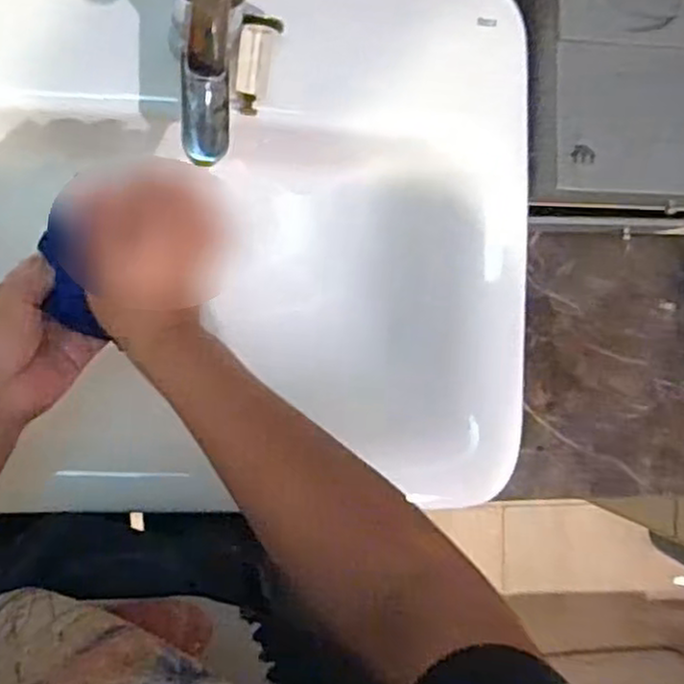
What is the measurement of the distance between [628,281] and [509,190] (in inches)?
8.36

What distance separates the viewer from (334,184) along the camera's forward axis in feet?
2.04

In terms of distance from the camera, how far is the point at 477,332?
606 millimetres

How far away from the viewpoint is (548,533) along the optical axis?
1.38 metres

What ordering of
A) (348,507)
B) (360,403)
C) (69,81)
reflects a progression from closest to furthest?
(348,507), (69,81), (360,403)

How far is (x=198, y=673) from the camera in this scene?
283mm

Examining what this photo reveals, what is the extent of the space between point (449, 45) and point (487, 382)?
275 mm

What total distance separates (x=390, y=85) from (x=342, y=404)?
0.886ft

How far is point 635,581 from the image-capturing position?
1408 mm

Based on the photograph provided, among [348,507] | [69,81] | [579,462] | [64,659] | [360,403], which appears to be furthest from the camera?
[579,462]

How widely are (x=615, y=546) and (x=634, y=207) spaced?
93.0 centimetres

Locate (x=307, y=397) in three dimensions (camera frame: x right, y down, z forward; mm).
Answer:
(-31, 48, 640)

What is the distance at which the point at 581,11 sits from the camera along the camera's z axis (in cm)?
57.5

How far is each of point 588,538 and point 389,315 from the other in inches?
36.60

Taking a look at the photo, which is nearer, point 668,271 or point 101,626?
point 101,626

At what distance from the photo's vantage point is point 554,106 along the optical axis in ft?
1.92

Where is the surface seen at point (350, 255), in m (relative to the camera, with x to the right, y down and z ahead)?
(0.007, -0.075, 0.628)

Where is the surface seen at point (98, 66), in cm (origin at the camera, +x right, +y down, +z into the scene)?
(-19.1, -21.6, 54.5)

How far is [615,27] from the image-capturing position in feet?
1.93

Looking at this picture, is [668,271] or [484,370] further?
[668,271]

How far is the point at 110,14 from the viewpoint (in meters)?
0.53

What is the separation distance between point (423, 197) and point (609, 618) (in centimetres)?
107.1

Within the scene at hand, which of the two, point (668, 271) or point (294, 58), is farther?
point (668, 271)
